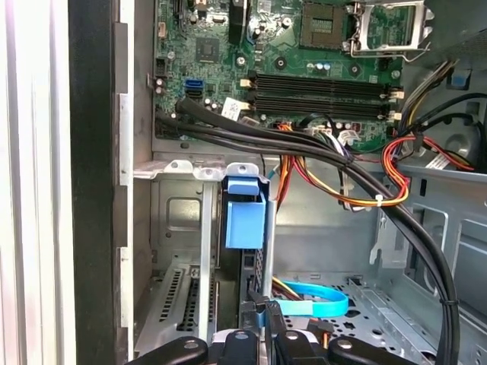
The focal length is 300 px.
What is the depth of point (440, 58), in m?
0.29
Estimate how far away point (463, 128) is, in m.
0.33
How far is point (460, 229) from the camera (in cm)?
22.2
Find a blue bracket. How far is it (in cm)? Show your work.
Position in the image: (246, 216)
Edges: (245, 249), (247, 178)
Span in pixels = √((247 − 245)² + (249 − 178)²) = 71 px
Real span ≈ 4.0 cm
Depth = focal length × real span / span in pixels = 300 × 4.0 / 71 = 16.9 cm
